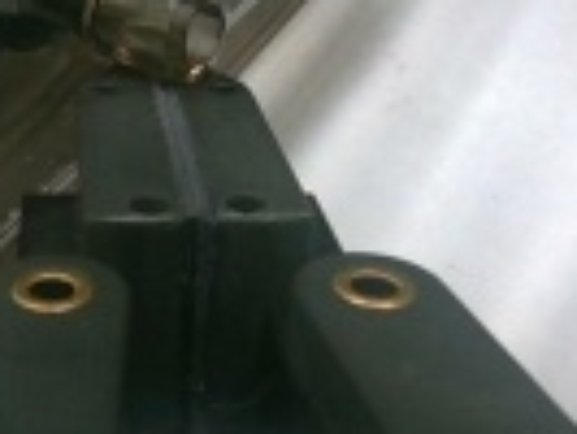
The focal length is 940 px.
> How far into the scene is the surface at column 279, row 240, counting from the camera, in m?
0.082 m
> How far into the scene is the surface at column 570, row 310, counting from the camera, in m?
0.174 m
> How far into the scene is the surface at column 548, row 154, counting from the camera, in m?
0.200 m
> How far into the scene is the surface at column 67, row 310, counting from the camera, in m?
0.070 m
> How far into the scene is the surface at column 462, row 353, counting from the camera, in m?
0.073 m
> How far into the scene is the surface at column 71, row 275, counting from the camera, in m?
0.073 m
